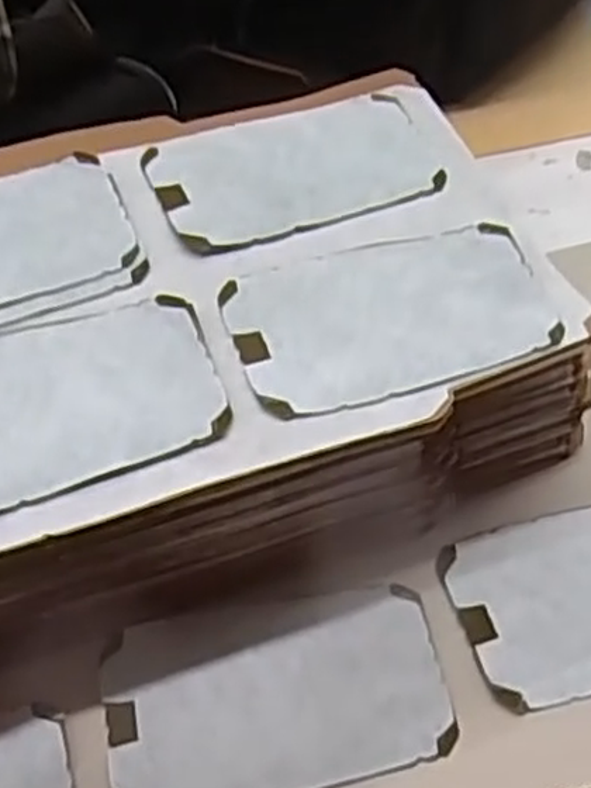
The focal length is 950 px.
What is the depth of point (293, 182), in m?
0.409
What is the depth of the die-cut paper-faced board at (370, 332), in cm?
36.1
